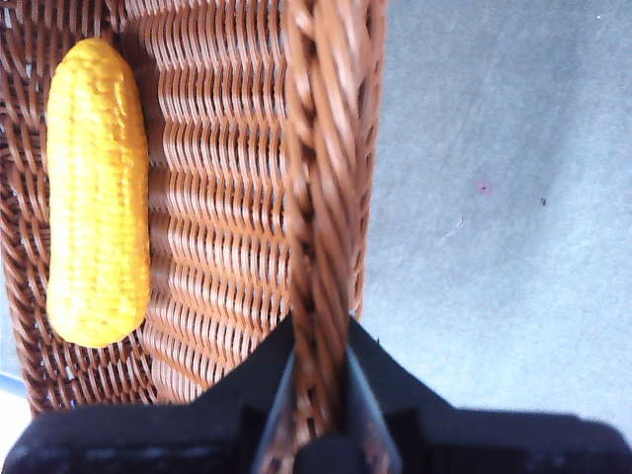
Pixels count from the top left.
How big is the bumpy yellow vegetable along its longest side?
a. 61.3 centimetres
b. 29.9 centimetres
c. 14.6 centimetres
c
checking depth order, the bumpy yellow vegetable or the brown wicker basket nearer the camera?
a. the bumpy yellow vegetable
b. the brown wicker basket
b
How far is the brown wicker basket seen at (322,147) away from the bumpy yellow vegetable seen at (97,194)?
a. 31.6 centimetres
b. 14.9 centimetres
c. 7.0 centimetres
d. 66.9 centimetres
b
